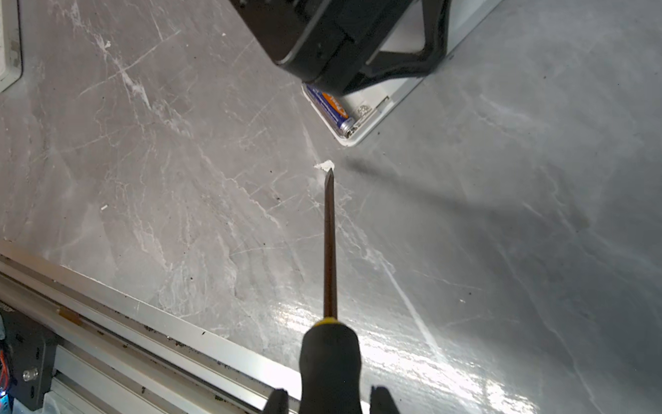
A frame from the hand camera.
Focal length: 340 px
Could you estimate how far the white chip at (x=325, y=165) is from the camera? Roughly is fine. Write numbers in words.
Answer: twenty-one centimetres
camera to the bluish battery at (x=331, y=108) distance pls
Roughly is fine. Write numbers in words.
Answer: twenty centimetres
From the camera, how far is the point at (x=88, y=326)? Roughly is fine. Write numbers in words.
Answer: thirty-two centimetres
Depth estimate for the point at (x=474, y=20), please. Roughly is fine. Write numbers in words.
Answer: seventeen centimetres
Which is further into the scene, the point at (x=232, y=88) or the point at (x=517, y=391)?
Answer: the point at (x=232, y=88)
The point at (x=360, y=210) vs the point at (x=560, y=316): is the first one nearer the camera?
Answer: no
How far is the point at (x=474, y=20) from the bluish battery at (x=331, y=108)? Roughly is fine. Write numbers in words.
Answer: nine centimetres
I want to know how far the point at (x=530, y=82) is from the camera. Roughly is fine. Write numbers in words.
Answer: seventeen centimetres
